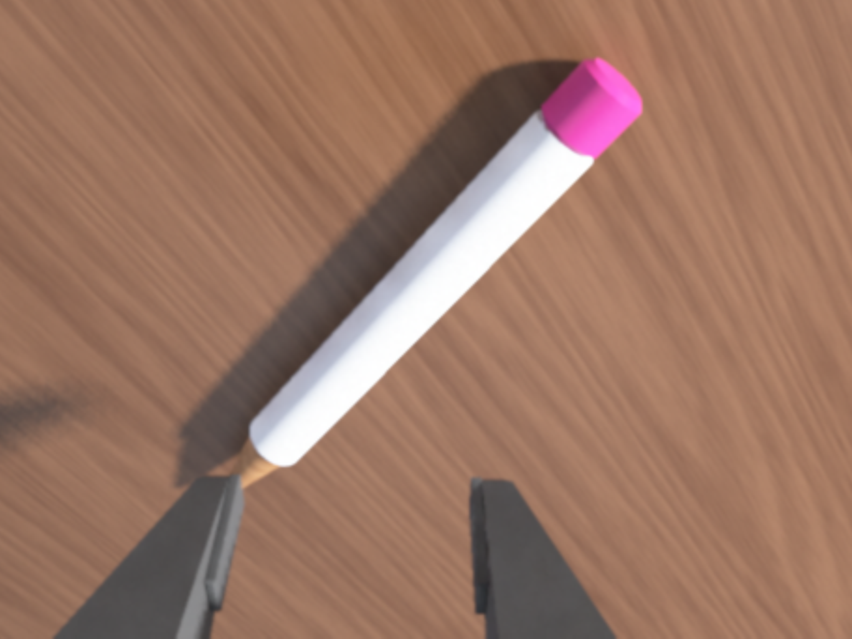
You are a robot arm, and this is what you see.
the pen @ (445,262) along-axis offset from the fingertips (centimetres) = 2.8
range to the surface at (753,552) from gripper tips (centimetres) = 9.8
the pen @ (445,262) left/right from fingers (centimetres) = right: 1.1
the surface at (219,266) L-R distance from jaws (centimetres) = left: 2.3
